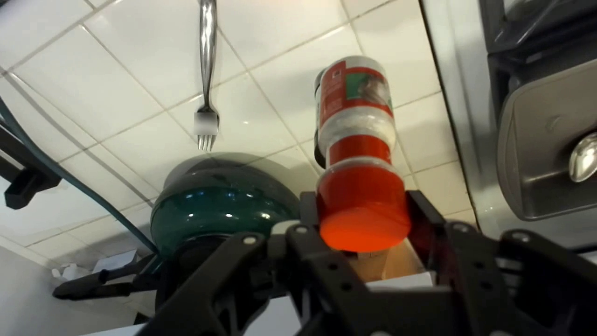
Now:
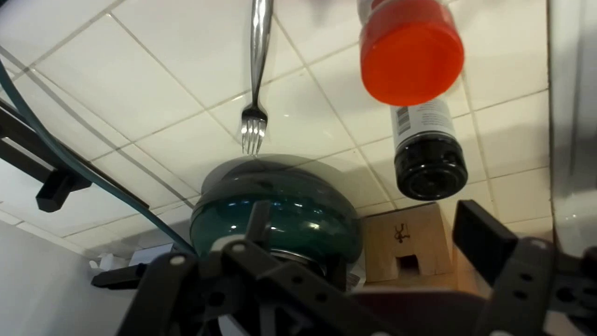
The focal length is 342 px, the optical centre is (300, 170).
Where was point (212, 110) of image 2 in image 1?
[171, 110]
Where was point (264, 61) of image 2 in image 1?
[212, 66]
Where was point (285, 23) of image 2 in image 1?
[227, 34]
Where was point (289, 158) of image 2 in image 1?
[241, 156]
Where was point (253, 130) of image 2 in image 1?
[207, 131]
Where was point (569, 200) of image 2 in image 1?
[484, 193]
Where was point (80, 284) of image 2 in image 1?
[41, 296]
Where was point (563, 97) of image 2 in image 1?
[456, 99]
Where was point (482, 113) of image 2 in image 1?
[395, 112]
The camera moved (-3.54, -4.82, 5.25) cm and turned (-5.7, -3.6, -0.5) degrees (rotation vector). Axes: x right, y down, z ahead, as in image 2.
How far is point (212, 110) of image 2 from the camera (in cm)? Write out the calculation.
In image 1: (171, 110)
Lens distortion: small
Without the rotation = (171, 110) rotated by (5.7, 3.6, 0.5) degrees = (193, 75)
Shift in y = 75 - 110 = -35 px
Pixels from centre = 75 - 170 = -95 px
Depth = (focal length · move down - pixels from centre · move ahead) / shift = (342 · (-4.82) - (-95) · 5.25) / (-35) = (-1648.44 - (-498.75)) / (-35) = -1149.69 / (-35) = 32.8 cm
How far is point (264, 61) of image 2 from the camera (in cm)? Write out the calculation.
In image 1: (212, 66)
Lens distortion: small
Without the rotation = (212, 66) rotated by (5.7, 3.6, 0.5) degrees = (233, 29)
Shift in y = 29 - 61 = -32 px
Pixels from centre = 29 - 170 = -141 px
Depth = (focal length · move down - pixels from centre · move ahead) / shift = (342 · (-4.82) - (-141) · 5.25) / (-32) = (-1648.44 - (-740.25)) / (-32) = -908.19 / (-32) = 28.4 cm
